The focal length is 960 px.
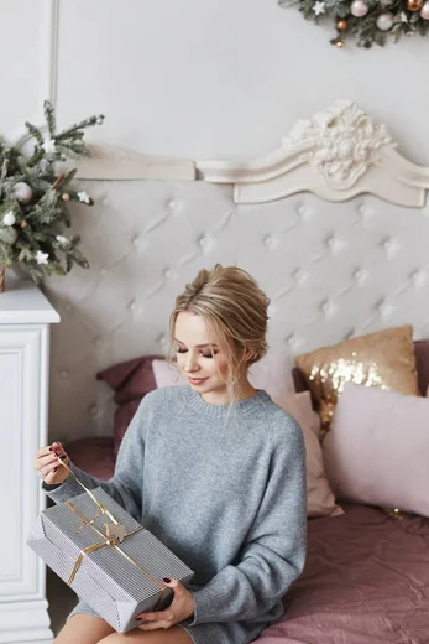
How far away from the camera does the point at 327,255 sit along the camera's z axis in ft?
9.38

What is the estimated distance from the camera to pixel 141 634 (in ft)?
5.18

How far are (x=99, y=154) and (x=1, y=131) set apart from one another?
26 centimetres

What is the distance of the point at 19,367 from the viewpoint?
7.36ft

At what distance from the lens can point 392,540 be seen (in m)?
2.27

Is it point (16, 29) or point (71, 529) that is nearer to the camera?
point (71, 529)

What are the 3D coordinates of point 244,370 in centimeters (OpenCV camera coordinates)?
(6, 9, 179)

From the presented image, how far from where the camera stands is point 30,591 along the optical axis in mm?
2344

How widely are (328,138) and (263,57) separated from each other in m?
0.29

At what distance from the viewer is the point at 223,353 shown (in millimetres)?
1708

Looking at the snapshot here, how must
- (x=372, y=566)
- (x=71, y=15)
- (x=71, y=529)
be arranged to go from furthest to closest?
(x=71, y=15) > (x=372, y=566) > (x=71, y=529)

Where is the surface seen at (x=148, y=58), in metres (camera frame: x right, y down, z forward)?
(-0.18, -0.72, 2.62)

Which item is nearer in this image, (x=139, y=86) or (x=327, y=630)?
(x=327, y=630)

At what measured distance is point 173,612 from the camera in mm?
1564

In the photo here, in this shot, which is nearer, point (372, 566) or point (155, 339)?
point (372, 566)

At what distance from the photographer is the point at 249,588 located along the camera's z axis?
1671 millimetres

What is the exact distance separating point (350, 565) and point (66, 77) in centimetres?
145

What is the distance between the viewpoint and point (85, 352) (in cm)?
270

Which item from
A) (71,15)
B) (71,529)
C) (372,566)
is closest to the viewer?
(71,529)

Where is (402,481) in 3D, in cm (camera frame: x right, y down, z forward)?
(47, 40, 240)

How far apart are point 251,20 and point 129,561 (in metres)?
1.69

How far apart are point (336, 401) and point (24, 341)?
90cm

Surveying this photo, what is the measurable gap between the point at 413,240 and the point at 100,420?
1.09m
